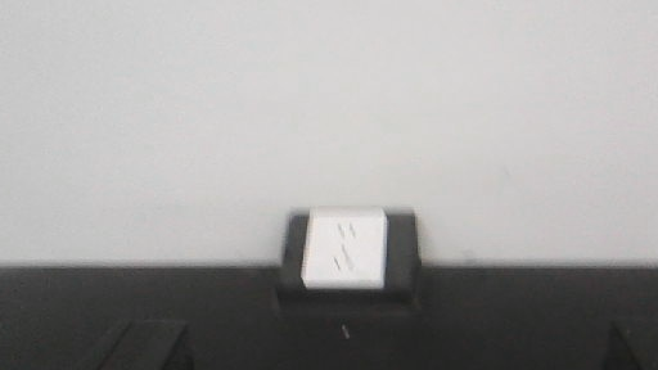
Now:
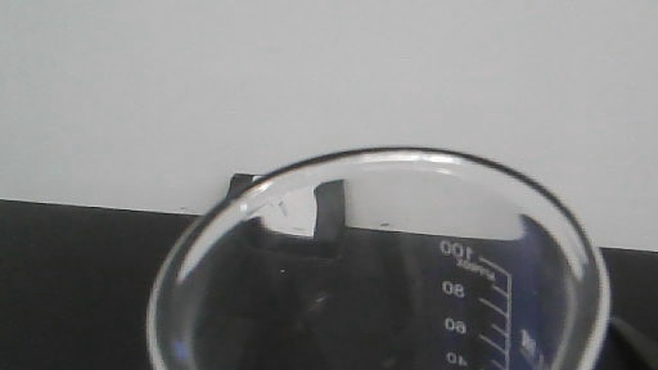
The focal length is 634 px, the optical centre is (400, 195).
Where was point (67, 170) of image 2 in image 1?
[112, 228]
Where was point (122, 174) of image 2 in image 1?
[171, 227]
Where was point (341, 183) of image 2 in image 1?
moved
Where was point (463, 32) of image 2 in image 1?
[543, 21]
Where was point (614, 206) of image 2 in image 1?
out of view
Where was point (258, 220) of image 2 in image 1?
moved
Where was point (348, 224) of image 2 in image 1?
moved
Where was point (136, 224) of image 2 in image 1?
[189, 283]
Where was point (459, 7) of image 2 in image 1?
out of view
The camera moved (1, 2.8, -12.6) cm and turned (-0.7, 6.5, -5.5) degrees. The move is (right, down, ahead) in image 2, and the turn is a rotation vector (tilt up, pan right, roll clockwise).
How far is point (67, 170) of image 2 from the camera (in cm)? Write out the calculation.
Match in image 1: (112, 228)
Lens distortion: small
Without the rotation = (112, 228) rotated by (0.7, -6.5, 5.5) degrees = (19, 189)
Shift in x = 19 − 67 = -48 px
Pixels from centre = 19 − 400 = -381 px
Depth = (focal length × move right − pixels from centre × move ahead) ÷ shift = (634 × 1 − (-381) × (-12.6)) ÷ (-48) = (634 − 4800.6) ÷ (-48) = -4166.6 ÷ (-48) = 86.8 cm
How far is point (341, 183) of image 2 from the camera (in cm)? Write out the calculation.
Match in image 1: it moved, so can't triangulate
Estimated depth ≈ 11.8 cm
